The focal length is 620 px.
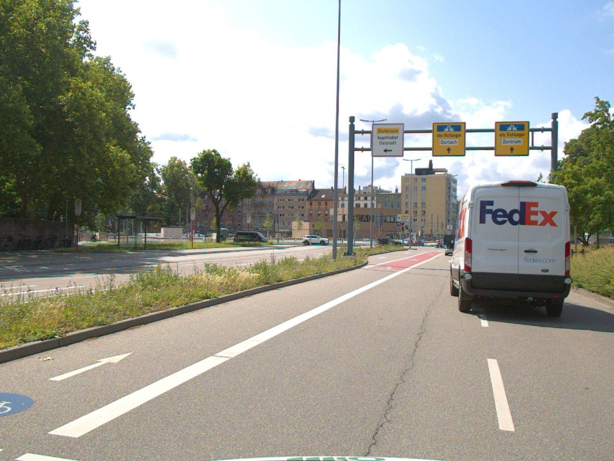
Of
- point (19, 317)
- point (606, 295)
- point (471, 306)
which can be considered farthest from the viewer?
point (606, 295)

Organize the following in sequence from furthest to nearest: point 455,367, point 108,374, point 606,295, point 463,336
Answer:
point 606,295 > point 463,336 > point 455,367 > point 108,374

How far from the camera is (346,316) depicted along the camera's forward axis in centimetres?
1099

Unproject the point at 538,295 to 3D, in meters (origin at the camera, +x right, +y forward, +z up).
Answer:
(4.22, 11.31, -1.12)

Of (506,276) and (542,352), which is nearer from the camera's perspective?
(542,352)

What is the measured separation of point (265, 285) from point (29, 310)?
703 cm

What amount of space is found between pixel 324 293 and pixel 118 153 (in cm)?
3450

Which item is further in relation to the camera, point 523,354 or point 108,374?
point 523,354

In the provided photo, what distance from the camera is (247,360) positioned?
7.06 m

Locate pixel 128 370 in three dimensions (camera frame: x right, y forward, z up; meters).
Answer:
(-1.84, 6.40, -1.38)

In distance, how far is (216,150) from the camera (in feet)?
245

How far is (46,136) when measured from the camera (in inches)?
1456

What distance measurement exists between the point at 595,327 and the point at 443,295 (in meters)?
5.38

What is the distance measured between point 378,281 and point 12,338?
44.8ft

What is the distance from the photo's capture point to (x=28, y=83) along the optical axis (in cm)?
3159

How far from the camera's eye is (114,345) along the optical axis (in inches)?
301

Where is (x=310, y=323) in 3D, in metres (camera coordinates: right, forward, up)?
(0.06, 10.02, -1.43)

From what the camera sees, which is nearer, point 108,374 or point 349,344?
point 108,374

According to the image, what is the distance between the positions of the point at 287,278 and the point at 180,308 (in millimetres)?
6856

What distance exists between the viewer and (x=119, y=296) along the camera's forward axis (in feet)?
35.4

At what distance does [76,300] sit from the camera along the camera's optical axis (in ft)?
33.9

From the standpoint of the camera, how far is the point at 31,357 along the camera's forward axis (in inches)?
266

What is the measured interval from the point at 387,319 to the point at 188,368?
16.6 feet
